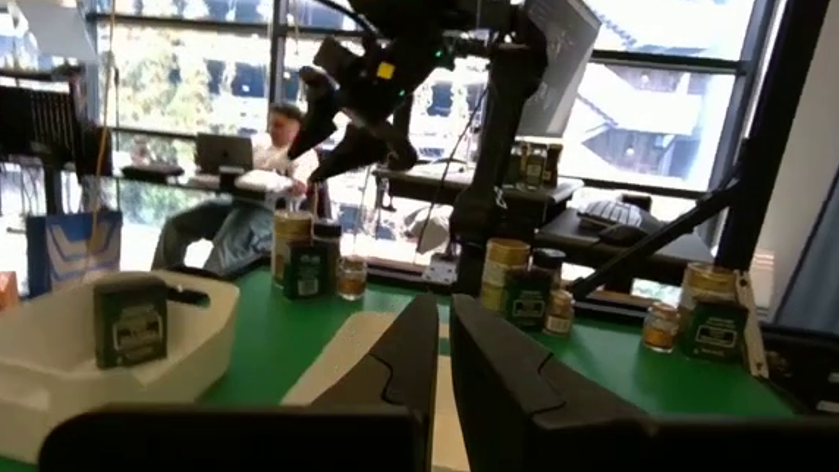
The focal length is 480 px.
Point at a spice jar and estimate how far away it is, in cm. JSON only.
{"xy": [663, 318], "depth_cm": 63.3}
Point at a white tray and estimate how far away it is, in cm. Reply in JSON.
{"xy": [27, 378], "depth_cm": 31.1}
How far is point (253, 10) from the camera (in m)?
3.02
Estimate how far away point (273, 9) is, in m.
2.99
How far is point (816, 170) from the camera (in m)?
2.35
